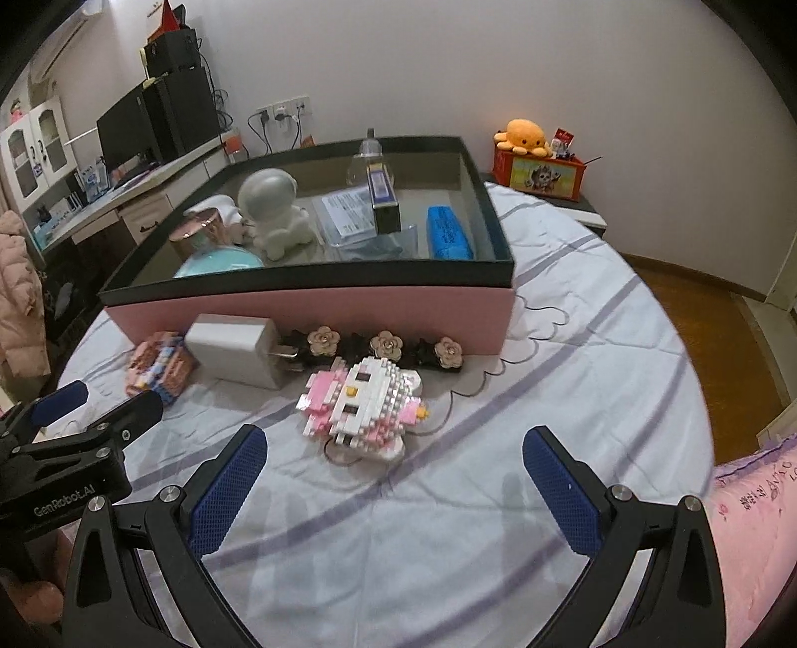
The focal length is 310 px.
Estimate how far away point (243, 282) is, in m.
0.136
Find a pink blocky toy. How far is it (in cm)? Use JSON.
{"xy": [363, 408], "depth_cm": 12.1}
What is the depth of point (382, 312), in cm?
14.2
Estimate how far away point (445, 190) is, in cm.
29.0
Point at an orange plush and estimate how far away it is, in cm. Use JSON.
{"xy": [524, 138], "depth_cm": 80.7}
